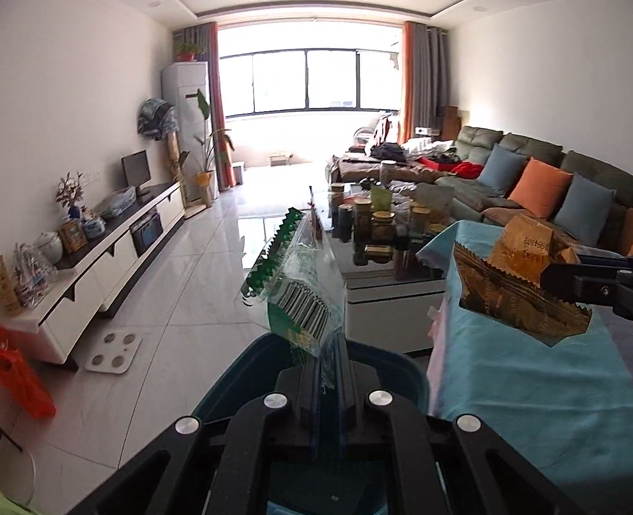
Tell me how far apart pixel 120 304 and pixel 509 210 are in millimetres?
2597

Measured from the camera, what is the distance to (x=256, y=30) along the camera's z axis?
3.093m

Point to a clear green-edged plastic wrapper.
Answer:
(304,286)

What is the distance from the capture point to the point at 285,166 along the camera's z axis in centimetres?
487.7

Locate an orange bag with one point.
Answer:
(19,378)

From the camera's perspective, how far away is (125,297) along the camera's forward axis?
1.508 meters

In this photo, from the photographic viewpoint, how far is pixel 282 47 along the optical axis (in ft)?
12.898

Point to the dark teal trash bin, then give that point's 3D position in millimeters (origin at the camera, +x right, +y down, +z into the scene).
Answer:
(248, 378), at (-78, 136, 297)

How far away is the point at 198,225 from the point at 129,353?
168.3cm

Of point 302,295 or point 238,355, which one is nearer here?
point 302,295

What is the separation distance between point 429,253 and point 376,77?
16.793 feet

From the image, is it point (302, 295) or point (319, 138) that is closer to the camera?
point (302, 295)

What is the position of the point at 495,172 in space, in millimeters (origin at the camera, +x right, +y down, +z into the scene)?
(1473, -720, 1964)

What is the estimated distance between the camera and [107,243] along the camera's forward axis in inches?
53.73

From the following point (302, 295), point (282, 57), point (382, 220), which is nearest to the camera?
point (302, 295)

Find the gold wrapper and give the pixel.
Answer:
(513,280)

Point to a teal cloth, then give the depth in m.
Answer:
(532, 387), 0.176 m

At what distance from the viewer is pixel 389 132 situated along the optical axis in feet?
12.004

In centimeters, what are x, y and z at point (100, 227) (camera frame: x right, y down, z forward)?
(-133.5, -19.7, 138.4)

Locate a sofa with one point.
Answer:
[600,169]

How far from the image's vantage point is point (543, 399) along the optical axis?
0.162 meters

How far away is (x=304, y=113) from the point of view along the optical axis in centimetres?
464.6

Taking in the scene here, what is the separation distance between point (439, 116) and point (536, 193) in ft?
7.461
